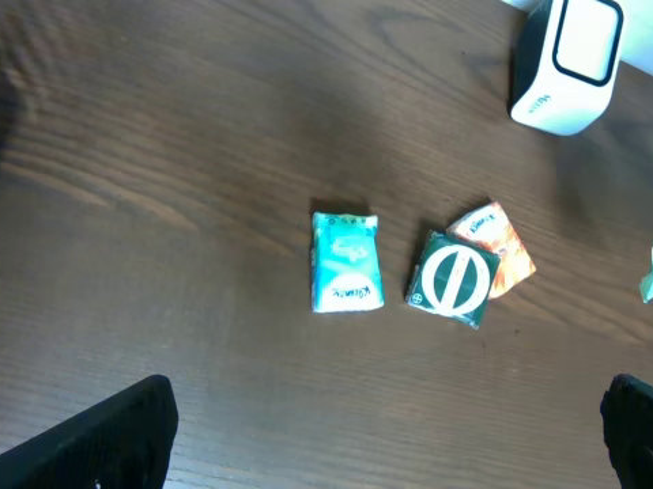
- Along the gripper's forward direction, how far do the fingertips have left to the round logo at (468, 258) (meters)? Answer in JSON.
- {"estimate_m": 0.248}
- Robot, is the teal packet at (347, 277) under 0.6 m from your finger tips? Answer in JSON.
- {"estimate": true}
- How far laterally do the gripper fingers have to travel to be aligned with the round logo at (468, 258) (meters)? Answer in JSON. Use signs: + is right.
- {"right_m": 0.067}
